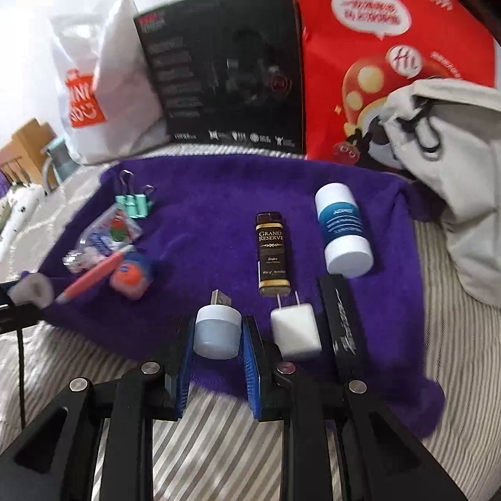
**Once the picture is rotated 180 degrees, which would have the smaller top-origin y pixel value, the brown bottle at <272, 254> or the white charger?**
The white charger.

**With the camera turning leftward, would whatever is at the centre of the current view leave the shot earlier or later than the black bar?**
Later.

